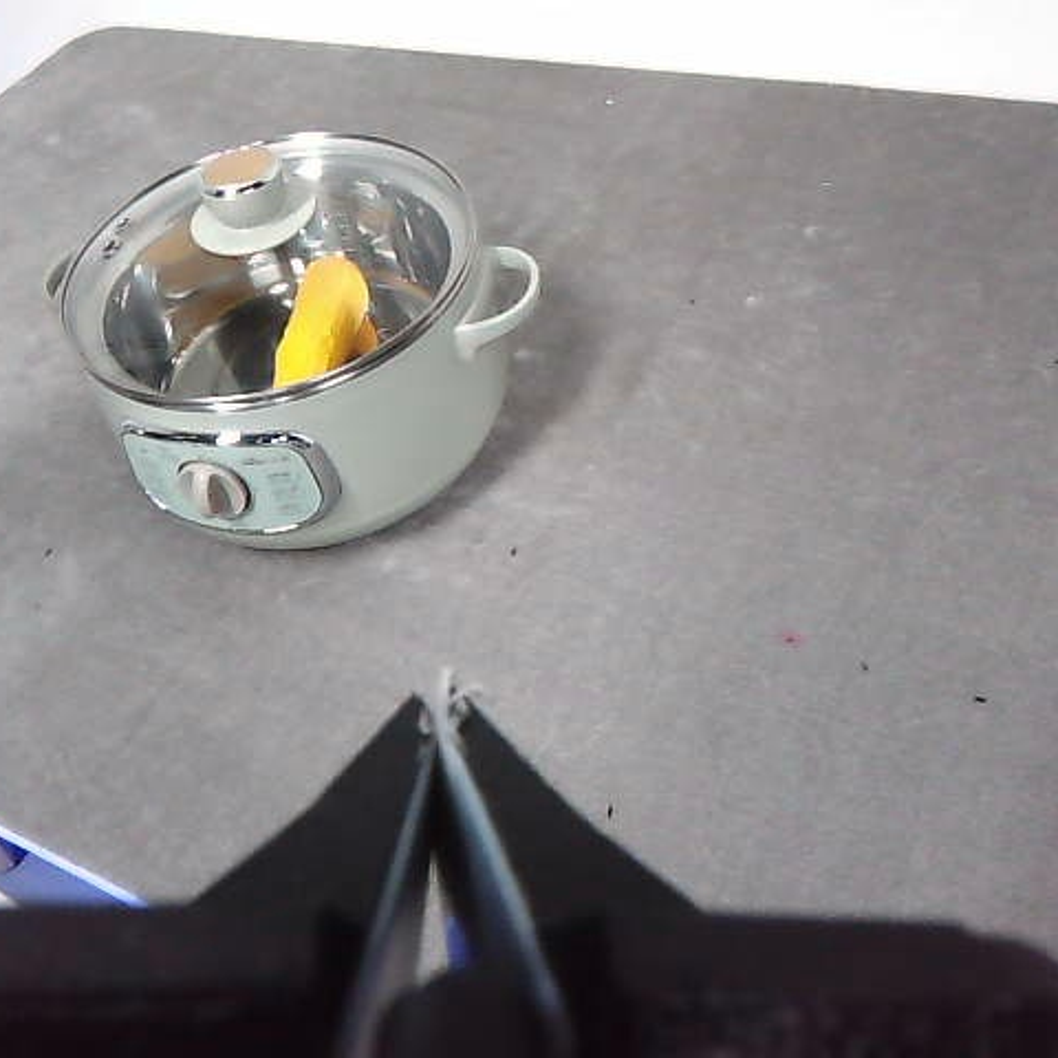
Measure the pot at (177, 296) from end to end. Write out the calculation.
Actual size ≈ 22.4 cm
Edge pixels: (114, 429), (489, 247)
Size in the image = √((489 - 114)² + (429 - 247)²) = 417 px
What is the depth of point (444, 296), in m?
0.514
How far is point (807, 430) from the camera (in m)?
0.589
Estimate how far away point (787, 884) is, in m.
0.435
